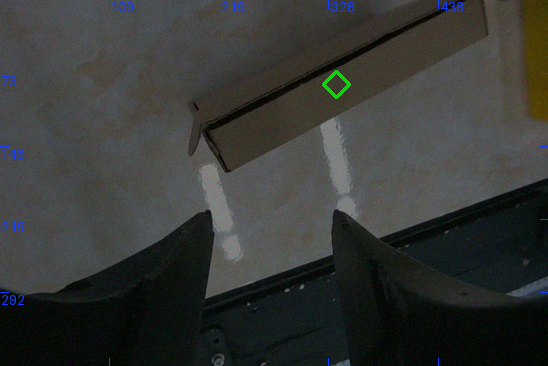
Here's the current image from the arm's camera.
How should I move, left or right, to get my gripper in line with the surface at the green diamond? right
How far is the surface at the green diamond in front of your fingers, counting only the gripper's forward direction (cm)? 9.9cm
